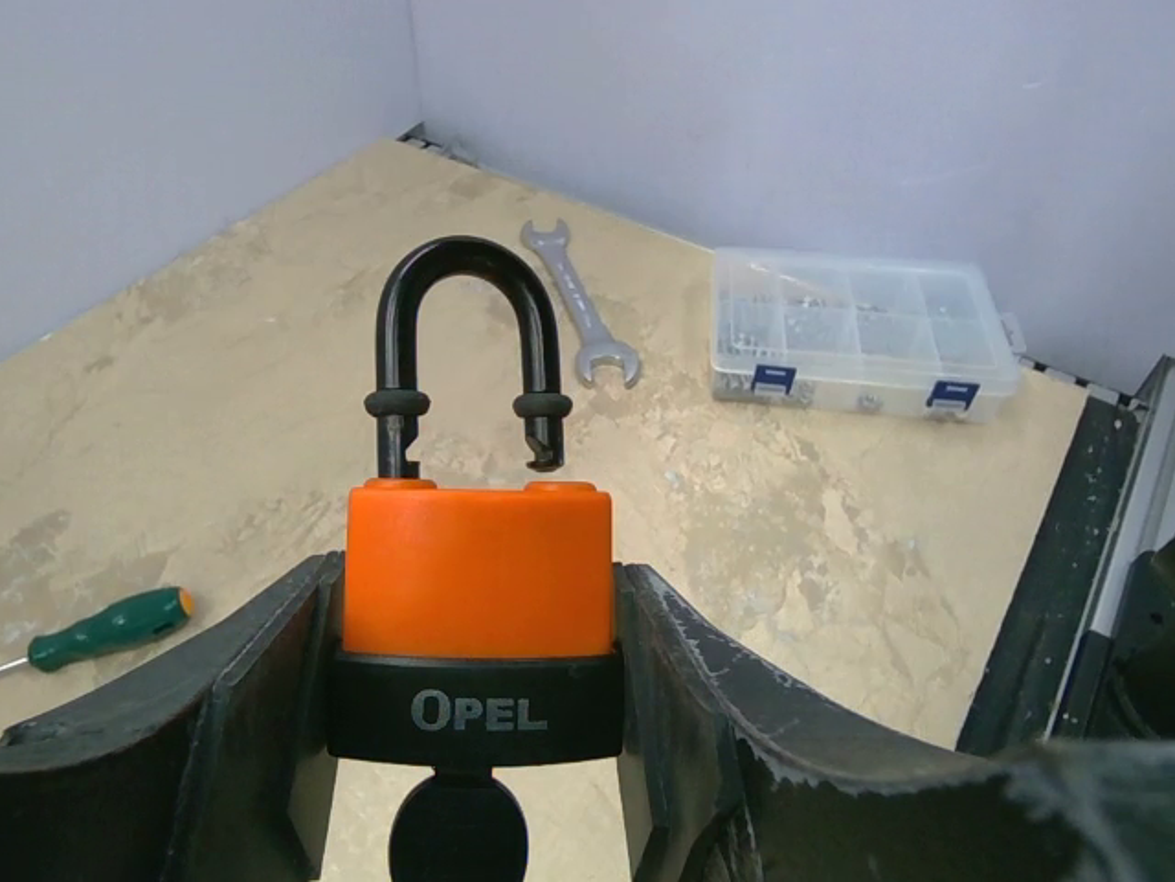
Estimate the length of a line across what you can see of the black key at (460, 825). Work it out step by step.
Physical size ≈ 2.0 cm
Opposite edges: (393, 825), (525, 825)
Apparent size = 525 − 393 = 132 px
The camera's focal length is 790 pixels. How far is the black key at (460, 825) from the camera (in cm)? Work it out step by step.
Distance = focal length × physical size ÷ apparent size = 790 × 2.0 ÷ 132 = 12.0 cm
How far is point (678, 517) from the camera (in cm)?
50.1
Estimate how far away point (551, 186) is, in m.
0.83
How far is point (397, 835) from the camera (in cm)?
12.0
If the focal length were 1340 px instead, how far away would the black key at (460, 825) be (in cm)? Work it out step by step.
Distance = focal length × physical size ÷ apparent size = 1340 × 2.0 ÷ 132 = 20.3 cm
